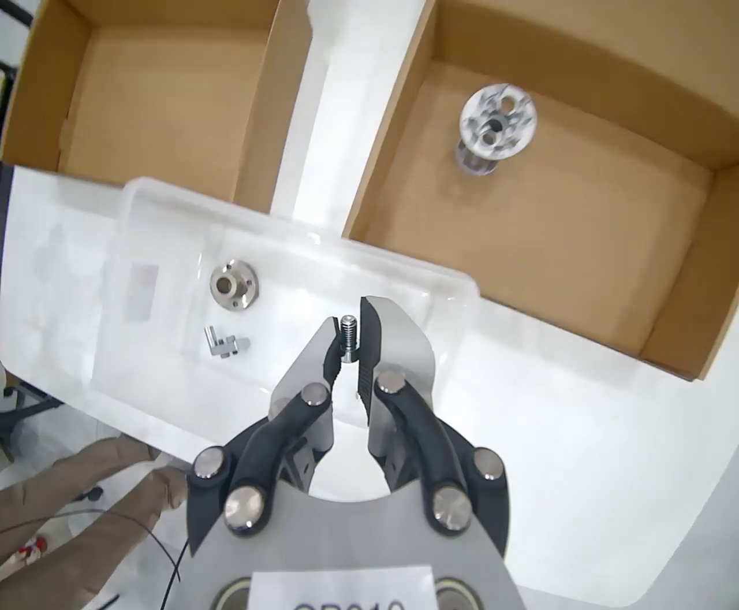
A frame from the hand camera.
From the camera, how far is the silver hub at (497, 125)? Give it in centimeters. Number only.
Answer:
21.7
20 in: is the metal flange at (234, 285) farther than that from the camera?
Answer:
No.
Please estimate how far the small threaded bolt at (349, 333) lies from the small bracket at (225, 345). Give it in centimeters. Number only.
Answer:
25.3
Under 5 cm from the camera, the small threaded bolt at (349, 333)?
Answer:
No.
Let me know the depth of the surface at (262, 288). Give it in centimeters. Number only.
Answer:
31.9
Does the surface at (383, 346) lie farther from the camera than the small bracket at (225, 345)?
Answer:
No.
